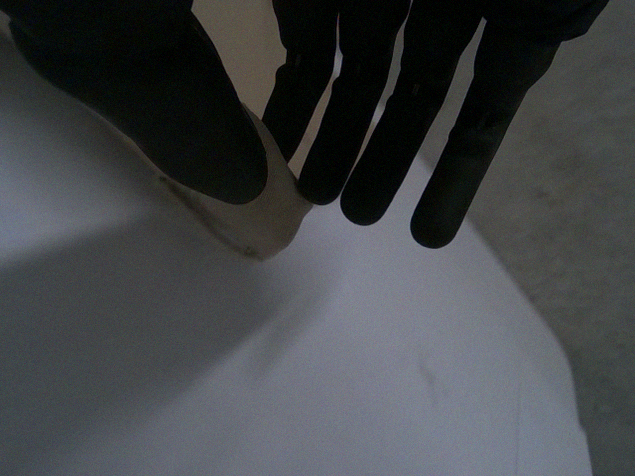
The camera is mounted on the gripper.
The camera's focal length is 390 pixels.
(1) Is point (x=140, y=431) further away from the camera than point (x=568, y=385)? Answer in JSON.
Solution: {"value": false}
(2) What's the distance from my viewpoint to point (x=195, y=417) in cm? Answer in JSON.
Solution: {"value_cm": 16.3}
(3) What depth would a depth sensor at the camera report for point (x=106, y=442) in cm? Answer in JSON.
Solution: {"value_cm": 13.7}
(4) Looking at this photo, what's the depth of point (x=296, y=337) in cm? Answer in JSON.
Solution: {"value_cm": 22.6}
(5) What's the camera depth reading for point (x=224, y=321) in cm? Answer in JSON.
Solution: {"value_cm": 19.8}
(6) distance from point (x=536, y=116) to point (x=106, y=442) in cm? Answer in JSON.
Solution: {"value_cm": 60.8}
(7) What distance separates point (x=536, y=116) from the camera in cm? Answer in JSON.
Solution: {"value_cm": 54.3}
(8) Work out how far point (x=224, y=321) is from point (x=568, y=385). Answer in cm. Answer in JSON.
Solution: {"value_cm": 54.5}
